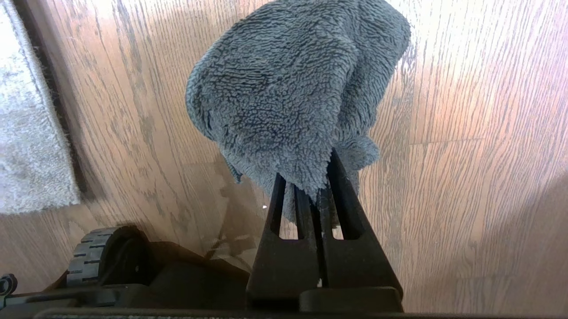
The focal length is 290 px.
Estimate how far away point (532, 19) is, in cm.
40.2
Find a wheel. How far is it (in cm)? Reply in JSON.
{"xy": [111, 256], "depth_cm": 45.3}
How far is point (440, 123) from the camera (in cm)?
45.1
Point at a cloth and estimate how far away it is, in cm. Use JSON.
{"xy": [38, 186], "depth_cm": 46.9}
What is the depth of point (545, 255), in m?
0.567
